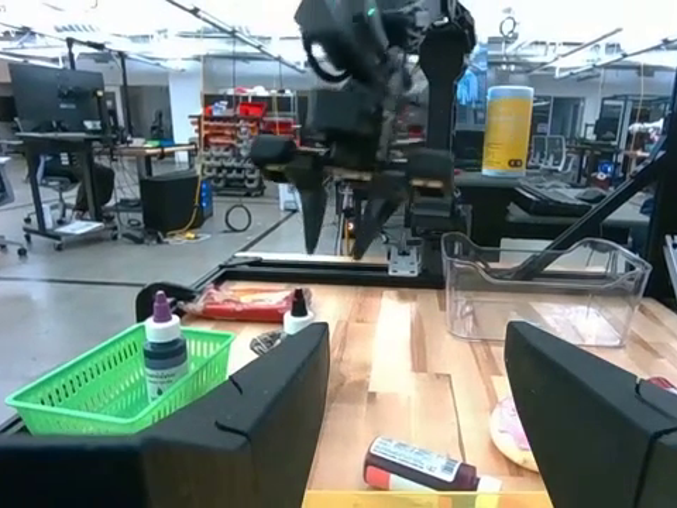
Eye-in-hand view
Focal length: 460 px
(1) How far is the purple-capped bottle seen at x=167, y=361 laterally from where the fingertips are? Answer in inches. Leave out the unit. Use signs: + is right.
Solution: -7.5
(2) How far is the green basket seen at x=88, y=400 laterally from where the fingertips are? Answer in inches. Leave out the unit. Use signs: + is right.
Solution: -10.8
(3) How far is the purple cap seen at x=160, y=305 laterally from where the fingertips are? Answer in inches. Leave out the unit. Count right as positive.
Solution: -7.7
(4) The small food-colouring bottle seen at x=401, y=467: does the gripper go up or down in its camera picture to point straight at it?
Solution: down
(5) Along the approach direction, how far must the gripper still advance to reach the purple cap seen at x=160, y=305? Answer in inches. Leave out the unit.
Solution: 9.9
(6) tcp to the purple-capped bottle seen at x=167, y=361 along the approach axis, how far
Answer in inches. Leave out the unit.
Solution: 9.2
